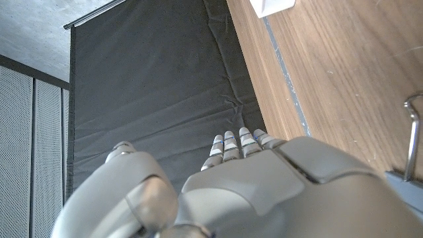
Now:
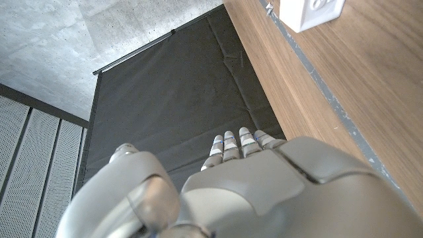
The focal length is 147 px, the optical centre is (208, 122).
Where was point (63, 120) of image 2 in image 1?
[37, 80]
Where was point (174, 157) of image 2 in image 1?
[160, 120]
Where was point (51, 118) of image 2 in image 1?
[23, 77]
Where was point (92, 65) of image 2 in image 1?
[61, 17]
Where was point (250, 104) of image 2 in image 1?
[231, 72]
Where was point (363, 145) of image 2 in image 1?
[300, 113]
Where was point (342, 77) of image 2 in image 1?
[293, 59]
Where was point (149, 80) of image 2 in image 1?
[130, 40]
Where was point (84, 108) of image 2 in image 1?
[59, 67]
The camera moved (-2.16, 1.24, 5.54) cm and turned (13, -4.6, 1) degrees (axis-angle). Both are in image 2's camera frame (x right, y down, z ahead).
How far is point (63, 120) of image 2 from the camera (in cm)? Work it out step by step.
Same point in image 1: (37, 80)
Lens distortion: small
Corrected for the turn = (37, 80) rotated by (-13, 4.6, -1) degrees = (67, 119)
Shift in x = 67 − 63 = 4 px, too small to triangulate
Depth by eye ≈ 130.3 cm
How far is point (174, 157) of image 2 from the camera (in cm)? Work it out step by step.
Same point in image 1: (160, 120)
Lens distortion: small
Corrected for the turn = (160, 120) rotated by (-13, 4.6, -1) degrees = (172, 154)
Shift in y = 154 − 157 = -3 px, too small to triangulate
Depth by eye ≈ 56.5 cm
